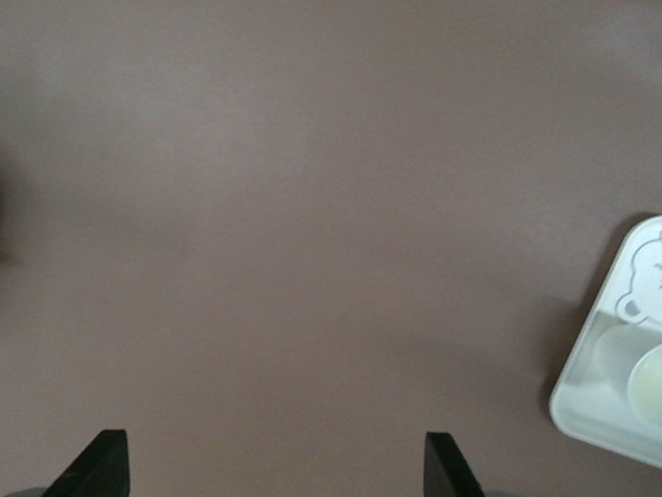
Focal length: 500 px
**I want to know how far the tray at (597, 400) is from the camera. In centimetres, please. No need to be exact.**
48

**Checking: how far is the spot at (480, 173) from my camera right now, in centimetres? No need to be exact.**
47

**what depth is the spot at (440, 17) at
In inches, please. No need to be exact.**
18

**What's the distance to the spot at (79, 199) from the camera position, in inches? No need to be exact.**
19

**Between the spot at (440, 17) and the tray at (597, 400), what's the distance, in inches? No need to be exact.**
15

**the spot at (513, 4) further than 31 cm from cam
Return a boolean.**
True

